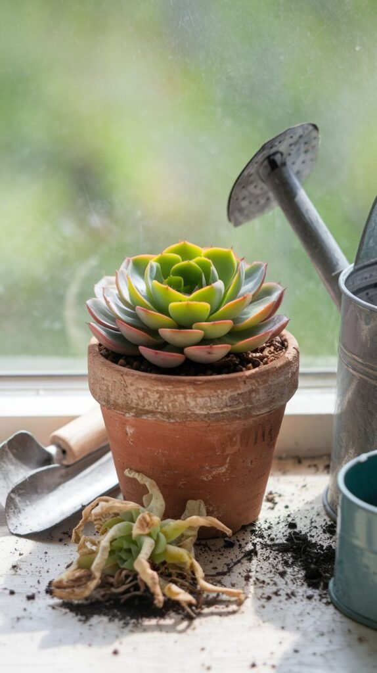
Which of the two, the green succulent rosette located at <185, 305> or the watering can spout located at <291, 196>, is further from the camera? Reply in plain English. The watering can spout, by depth.
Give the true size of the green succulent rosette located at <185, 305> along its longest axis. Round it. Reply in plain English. I'd put the green succulent rosette located at <185, 305> at 12 centimeters.
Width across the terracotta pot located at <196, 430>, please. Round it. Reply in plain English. I'd put it at 11 centimeters.
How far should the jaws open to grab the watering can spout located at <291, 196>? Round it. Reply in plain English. About 5 centimeters.
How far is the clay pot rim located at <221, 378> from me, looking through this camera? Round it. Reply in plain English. Roughly 73 centimeters.
